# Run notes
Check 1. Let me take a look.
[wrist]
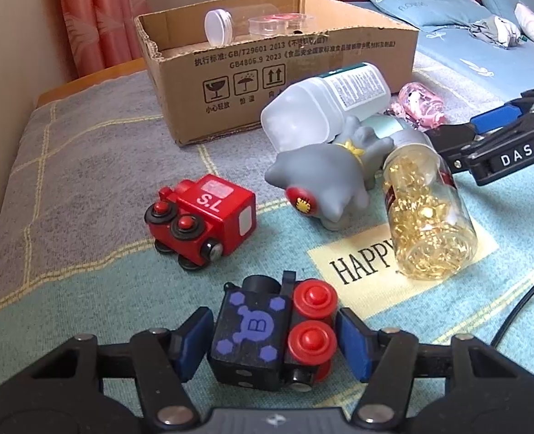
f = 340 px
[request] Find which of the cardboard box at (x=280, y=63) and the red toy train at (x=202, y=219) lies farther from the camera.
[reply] the cardboard box
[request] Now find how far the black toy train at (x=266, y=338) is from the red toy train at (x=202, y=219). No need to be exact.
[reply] 8 cm
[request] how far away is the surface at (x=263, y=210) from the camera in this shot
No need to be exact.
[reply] 22 cm
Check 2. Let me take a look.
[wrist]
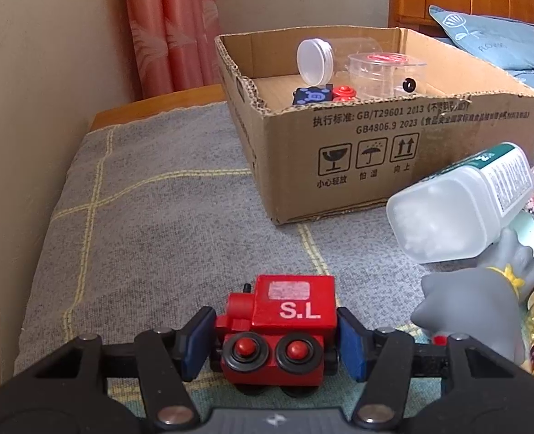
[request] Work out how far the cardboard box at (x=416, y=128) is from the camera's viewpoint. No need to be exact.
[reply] 19 cm
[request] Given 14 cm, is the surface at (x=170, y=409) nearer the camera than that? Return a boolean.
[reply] true
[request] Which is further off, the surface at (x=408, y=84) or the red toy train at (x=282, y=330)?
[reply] the surface at (x=408, y=84)
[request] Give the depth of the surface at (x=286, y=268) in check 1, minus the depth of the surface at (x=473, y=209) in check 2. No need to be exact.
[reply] 5 cm
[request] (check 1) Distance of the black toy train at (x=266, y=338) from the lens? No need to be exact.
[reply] 12 cm
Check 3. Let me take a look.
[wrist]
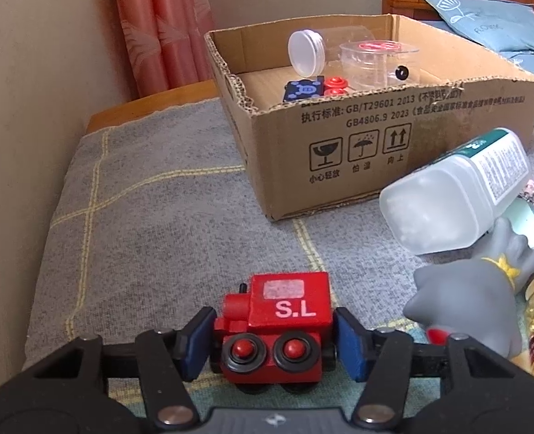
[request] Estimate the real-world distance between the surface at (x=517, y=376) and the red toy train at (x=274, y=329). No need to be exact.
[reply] 9 cm
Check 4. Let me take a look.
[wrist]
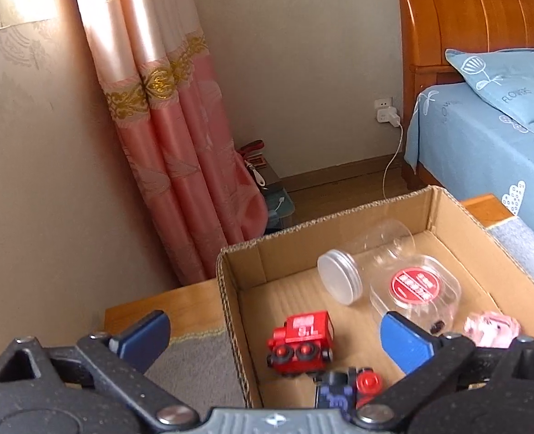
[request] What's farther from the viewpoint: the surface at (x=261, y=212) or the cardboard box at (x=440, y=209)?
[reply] the surface at (x=261, y=212)
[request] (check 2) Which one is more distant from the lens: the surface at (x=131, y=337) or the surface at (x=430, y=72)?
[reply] the surface at (x=430, y=72)
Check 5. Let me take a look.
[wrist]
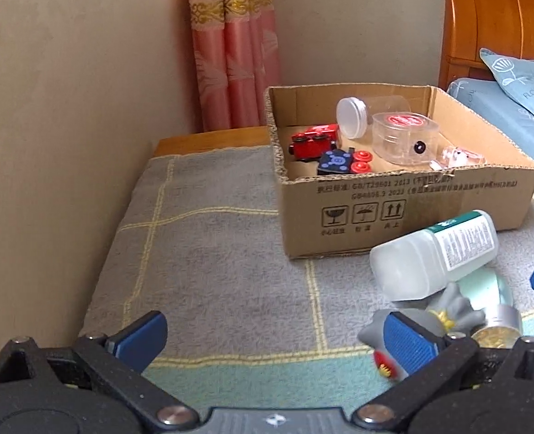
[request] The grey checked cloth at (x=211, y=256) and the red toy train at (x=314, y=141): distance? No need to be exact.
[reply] 16 cm
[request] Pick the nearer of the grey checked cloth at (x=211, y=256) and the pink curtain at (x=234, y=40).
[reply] the grey checked cloth
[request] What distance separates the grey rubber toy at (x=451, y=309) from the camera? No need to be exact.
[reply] 18 cm
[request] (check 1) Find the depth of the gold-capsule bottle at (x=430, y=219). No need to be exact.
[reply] 16 cm
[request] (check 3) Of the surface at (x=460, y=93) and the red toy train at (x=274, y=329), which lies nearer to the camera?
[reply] the red toy train at (x=274, y=329)
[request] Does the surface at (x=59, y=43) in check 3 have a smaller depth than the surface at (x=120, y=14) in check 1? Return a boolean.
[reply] true
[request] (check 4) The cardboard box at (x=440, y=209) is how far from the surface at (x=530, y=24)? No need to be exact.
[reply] 140 cm
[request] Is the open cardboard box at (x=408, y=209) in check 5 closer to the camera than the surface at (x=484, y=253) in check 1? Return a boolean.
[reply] false
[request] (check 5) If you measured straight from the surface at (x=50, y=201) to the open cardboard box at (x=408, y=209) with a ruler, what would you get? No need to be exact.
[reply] 29 cm
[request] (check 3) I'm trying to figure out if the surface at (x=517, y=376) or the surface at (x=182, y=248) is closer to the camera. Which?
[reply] the surface at (x=517, y=376)
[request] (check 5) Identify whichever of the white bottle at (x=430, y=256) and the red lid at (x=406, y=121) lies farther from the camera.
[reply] the red lid
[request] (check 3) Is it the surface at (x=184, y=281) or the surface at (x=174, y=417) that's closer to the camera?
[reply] the surface at (x=174, y=417)
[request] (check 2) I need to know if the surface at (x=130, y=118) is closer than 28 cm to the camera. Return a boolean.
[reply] false
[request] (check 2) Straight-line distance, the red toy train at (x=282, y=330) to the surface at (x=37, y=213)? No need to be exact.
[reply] 23 cm
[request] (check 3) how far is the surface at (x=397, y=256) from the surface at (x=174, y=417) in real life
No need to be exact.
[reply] 16 cm
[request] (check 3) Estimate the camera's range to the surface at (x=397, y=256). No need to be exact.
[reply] 18 cm
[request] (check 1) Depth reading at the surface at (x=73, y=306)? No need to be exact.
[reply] 17 cm
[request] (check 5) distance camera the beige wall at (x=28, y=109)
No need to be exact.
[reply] 21 cm
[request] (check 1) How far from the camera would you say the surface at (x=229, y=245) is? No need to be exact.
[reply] 19 cm
